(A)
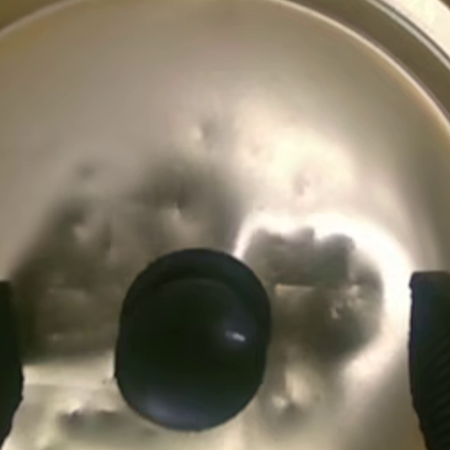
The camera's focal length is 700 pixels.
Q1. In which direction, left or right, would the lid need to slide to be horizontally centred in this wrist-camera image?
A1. right

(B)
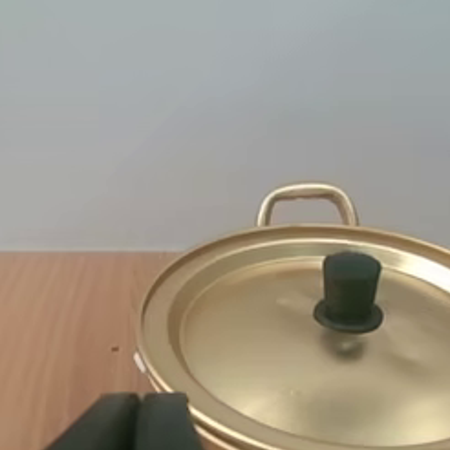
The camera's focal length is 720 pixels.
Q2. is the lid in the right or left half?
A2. right

